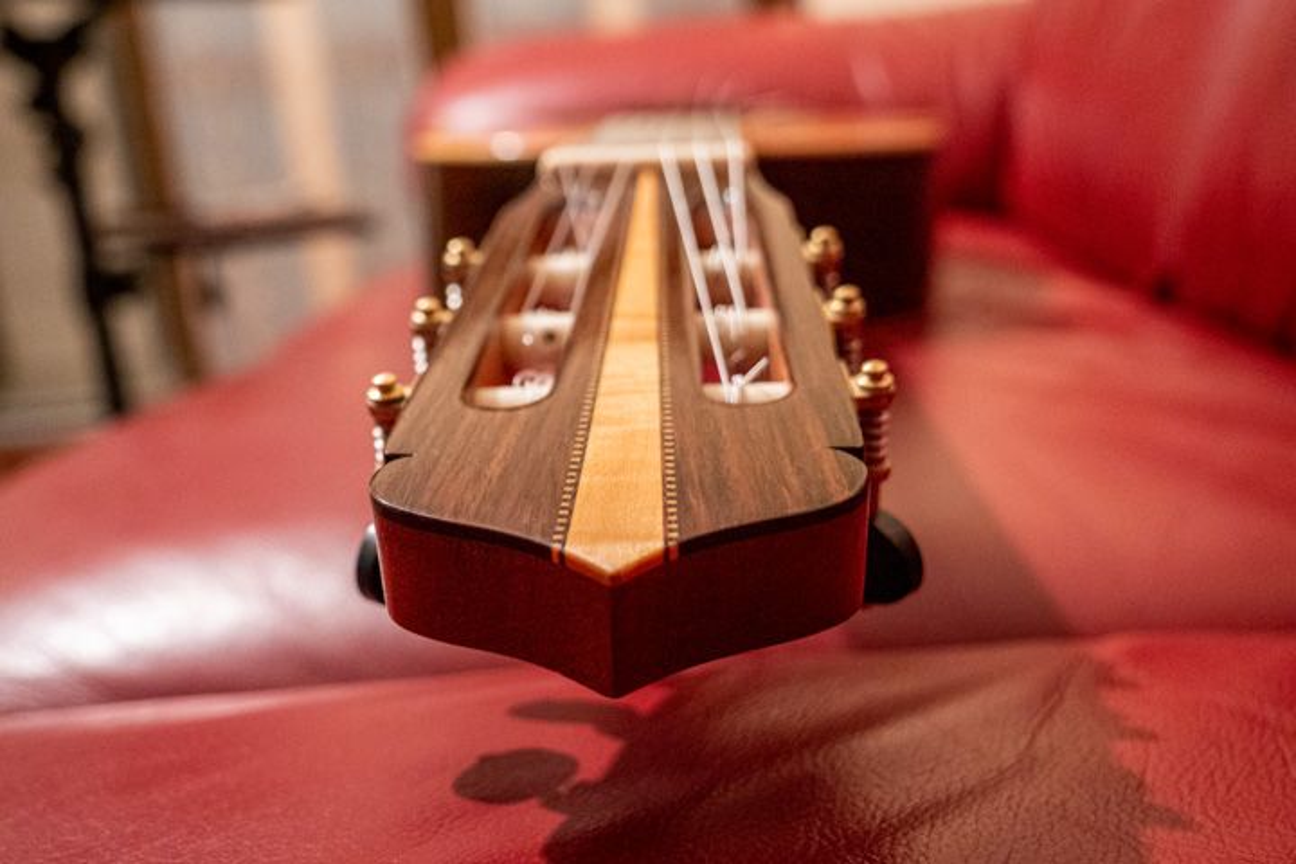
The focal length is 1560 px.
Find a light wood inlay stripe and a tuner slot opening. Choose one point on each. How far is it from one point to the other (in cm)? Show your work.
Light wood inlay stripe: at (625, 420), depth: about 25.4 cm
Tuner slot opening: at (544, 296), depth: about 34.4 cm
Offset in the image plane: about 3.4 cm
Depth offset = 34.4 - 25.4 = 9.0 cm
Total distance = sqrt(offset in the image plane^2 + depth offset^2) = sqrt(3.4^2 + 9.0^2) = 9.6 cm
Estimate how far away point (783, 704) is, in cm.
30.5
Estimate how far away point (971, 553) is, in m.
0.355
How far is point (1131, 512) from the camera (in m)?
0.367
